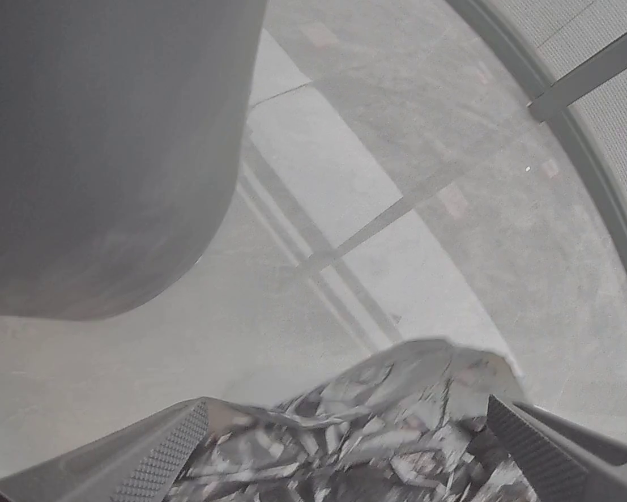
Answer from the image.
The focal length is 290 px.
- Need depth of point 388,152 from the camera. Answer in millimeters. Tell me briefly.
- I'd say 470 mm.
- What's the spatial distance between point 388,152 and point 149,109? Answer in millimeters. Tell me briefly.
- Around 444 mm, point to point.
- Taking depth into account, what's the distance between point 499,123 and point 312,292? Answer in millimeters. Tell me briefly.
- My estimate is 633 mm.
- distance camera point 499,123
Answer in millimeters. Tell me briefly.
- Somewhere near 604 mm.
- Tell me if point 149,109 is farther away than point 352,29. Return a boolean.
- false
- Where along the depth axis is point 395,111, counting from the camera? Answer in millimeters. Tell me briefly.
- It's 500 mm away.
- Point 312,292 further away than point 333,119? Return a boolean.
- false
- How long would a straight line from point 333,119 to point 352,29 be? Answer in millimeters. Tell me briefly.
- roughly 269 mm
